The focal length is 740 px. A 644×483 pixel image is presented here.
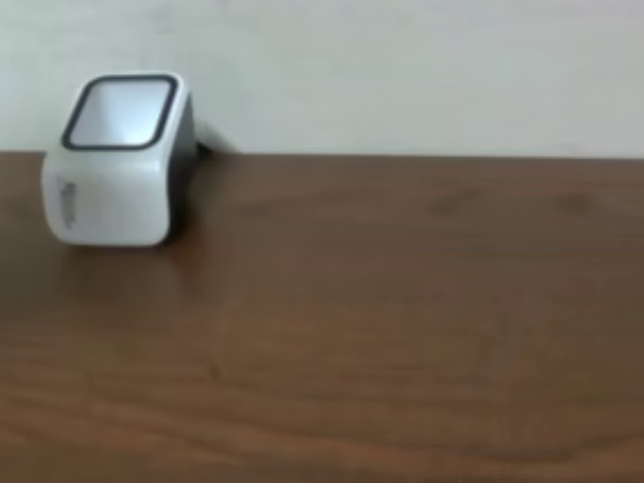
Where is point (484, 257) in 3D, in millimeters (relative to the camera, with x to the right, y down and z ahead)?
(101, 10, 470)

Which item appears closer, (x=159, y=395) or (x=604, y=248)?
(x=159, y=395)

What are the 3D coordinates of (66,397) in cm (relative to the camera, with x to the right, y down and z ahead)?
(-13.0, 8.0, 36.5)

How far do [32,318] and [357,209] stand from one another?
0.766ft

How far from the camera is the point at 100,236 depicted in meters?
0.488

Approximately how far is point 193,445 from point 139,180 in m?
0.192

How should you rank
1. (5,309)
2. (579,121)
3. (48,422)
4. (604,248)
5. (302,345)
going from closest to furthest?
(48,422) → (302,345) → (5,309) → (604,248) → (579,121)

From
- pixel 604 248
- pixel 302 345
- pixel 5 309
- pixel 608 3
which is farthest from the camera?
pixel 608 3

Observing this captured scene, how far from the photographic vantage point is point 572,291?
0.435 meters

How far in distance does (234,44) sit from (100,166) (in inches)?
6.77

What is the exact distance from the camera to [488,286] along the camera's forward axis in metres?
0.440

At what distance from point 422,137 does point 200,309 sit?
259mm

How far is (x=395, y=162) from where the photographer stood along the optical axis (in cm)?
60.0

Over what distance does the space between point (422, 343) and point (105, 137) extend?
25.1 cm

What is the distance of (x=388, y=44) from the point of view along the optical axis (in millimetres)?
564

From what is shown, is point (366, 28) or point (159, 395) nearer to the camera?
point (159, 395)

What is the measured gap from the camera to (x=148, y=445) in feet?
1.101

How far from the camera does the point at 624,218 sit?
505mm

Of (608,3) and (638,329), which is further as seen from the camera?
(608,3)

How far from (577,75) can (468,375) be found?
289mm

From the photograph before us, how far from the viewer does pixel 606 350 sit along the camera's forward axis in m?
0.387

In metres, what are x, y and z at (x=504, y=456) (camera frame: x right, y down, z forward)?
(0.079, 0.095, 0.326)

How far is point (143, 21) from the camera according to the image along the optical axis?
57.8 cm
